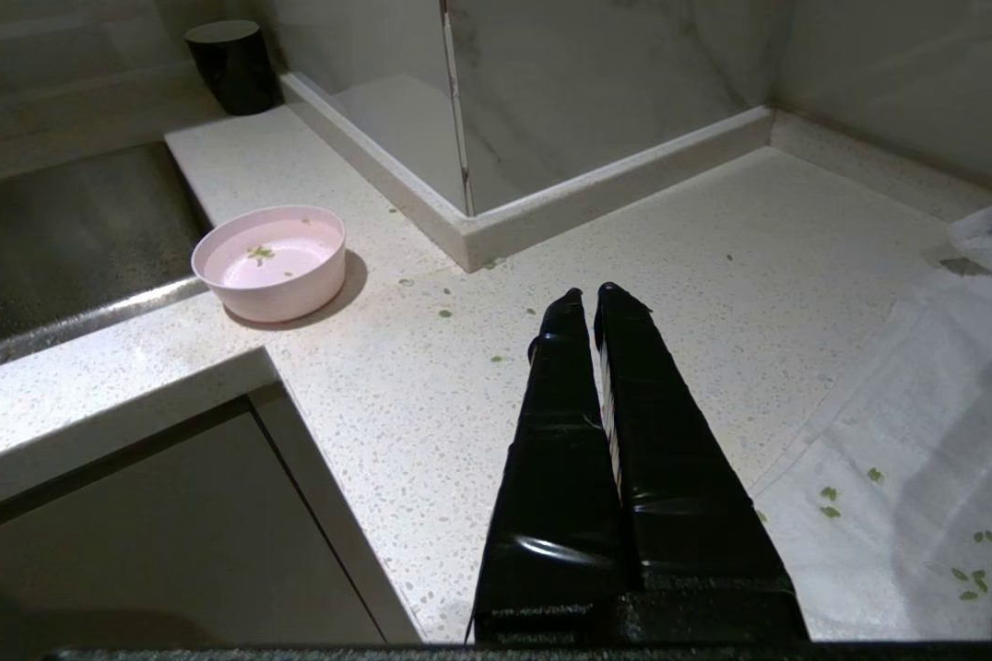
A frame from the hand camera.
sensor-to-bowl located at column 269, row 259 distance:
52 cm
the bowl located at column 269, row 259 est. width:
12 cm
viewer distance to the cloth located at column 901, row 489:
36 cm
